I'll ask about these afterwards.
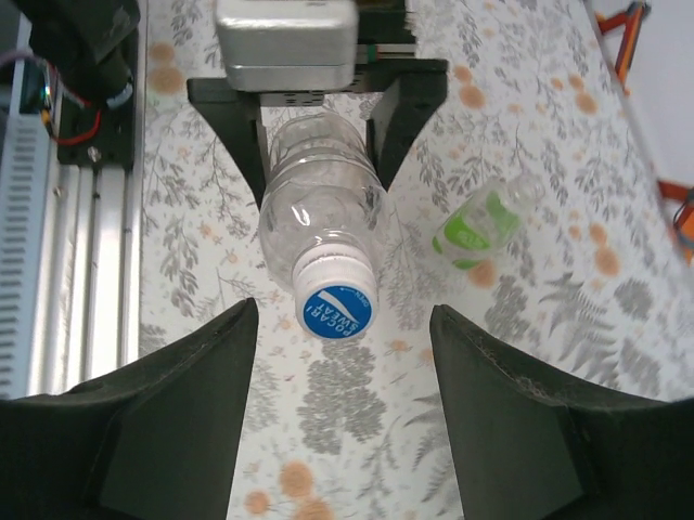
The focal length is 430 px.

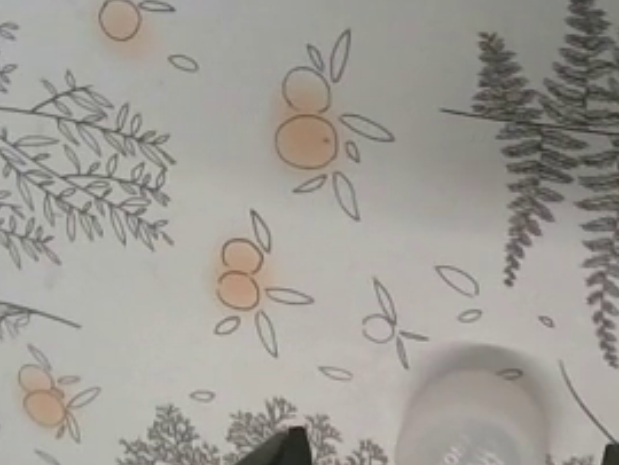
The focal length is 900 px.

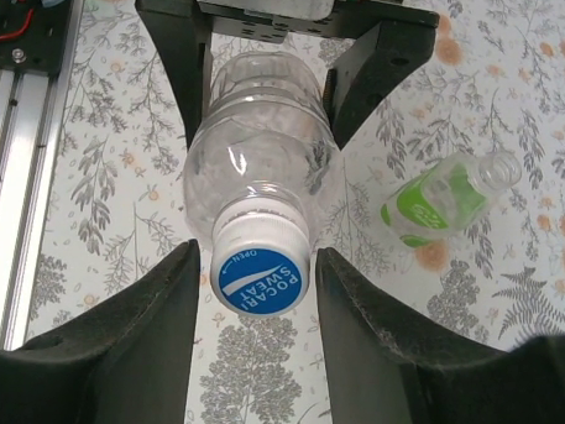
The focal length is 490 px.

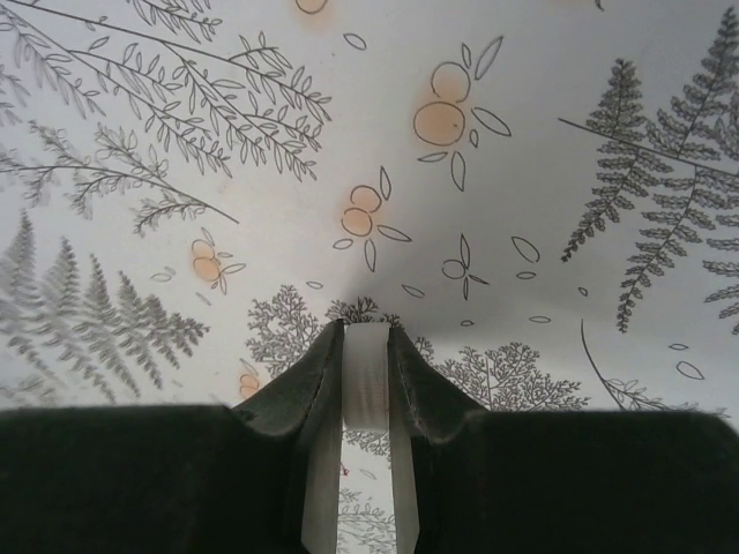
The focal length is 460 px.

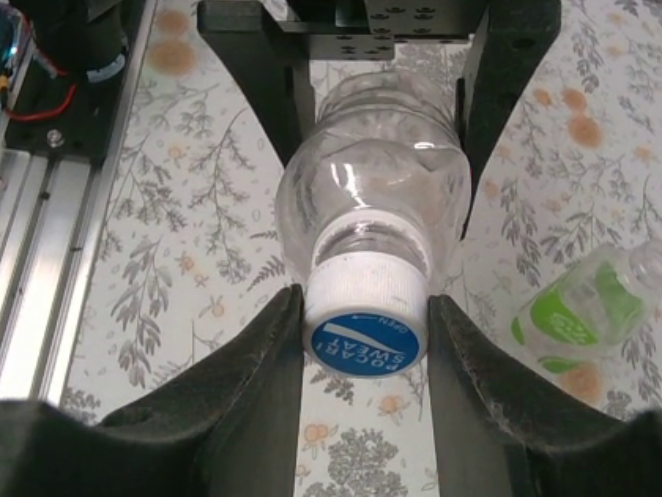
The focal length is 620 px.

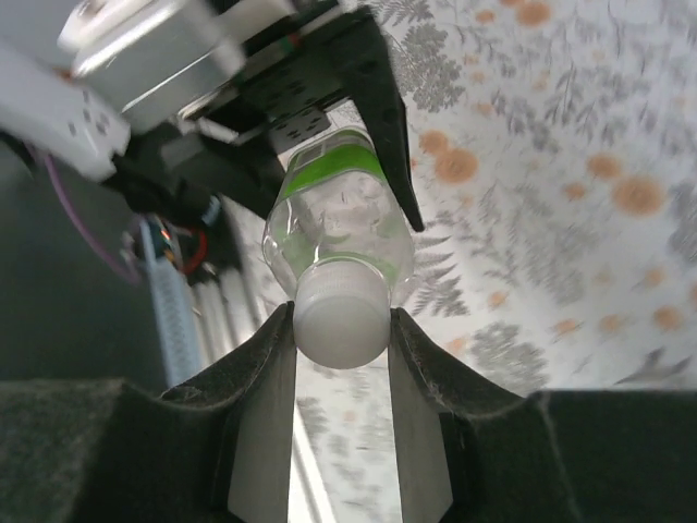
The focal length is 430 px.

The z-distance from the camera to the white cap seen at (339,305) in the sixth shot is 13.2 centimeters.
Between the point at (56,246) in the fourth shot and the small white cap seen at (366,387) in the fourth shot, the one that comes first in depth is the small white cap seen at (366,387) in the fourth shot.
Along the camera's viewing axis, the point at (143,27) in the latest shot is 10.8 centimeters out.
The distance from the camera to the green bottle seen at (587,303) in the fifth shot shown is 39.0 centimeters.
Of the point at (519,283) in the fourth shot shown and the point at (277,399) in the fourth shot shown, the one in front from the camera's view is the point at (277,399) in the fourth shot shown.
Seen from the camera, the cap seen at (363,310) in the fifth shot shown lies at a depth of 13.6 centimeters.
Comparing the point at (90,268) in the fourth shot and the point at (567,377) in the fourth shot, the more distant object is the point at (90,268) in the fourth shot.
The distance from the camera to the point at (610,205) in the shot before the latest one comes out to 57.9 centimeters.
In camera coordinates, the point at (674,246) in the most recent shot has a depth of 37.3 centimeters.
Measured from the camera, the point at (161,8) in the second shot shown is 18.7 centimeters away.
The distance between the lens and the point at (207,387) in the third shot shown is 41.7 centimeters.
